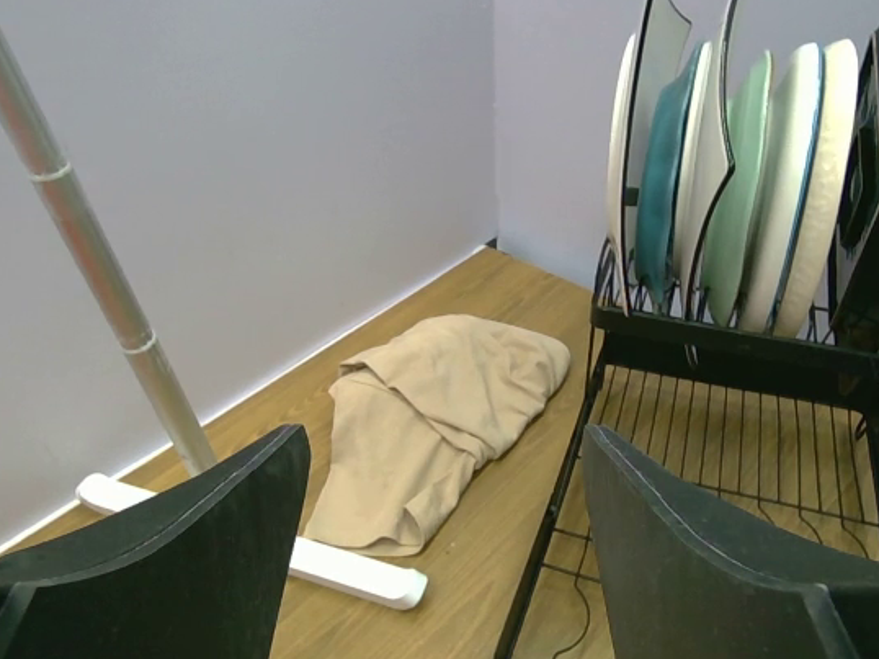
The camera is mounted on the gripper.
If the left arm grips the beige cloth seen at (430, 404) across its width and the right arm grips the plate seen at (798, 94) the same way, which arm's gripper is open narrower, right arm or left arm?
Right arm.
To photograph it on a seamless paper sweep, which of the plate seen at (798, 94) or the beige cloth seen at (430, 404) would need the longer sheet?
The beige cloth.
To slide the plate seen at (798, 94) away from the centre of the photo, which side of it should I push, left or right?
Left.
